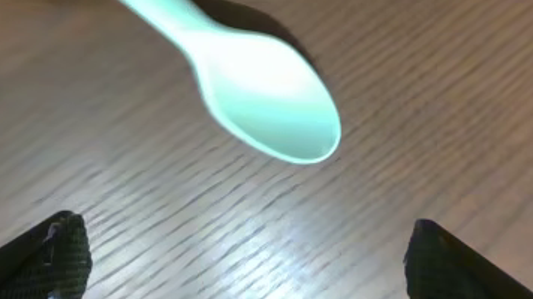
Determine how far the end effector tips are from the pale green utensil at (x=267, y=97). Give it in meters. about 0.075 metres
